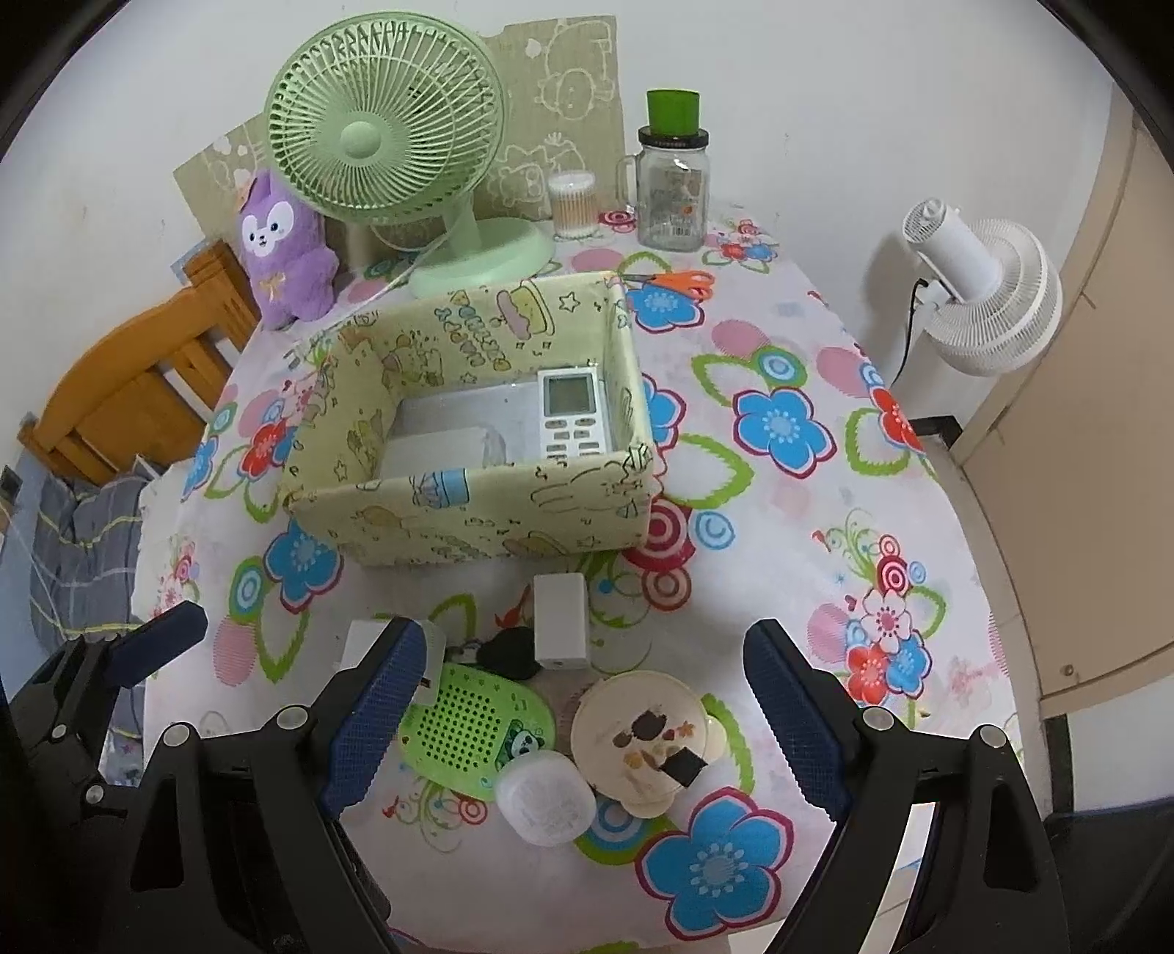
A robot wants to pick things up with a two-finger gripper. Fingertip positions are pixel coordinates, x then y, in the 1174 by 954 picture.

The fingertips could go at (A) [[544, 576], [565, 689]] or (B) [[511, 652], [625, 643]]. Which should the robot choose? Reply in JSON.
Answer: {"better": "B", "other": "blocked"}

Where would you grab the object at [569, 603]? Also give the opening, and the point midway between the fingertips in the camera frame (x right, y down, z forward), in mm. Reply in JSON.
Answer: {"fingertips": [[525, 630], [609, 627]], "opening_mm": 48, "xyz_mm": [-9, 71, 248]}

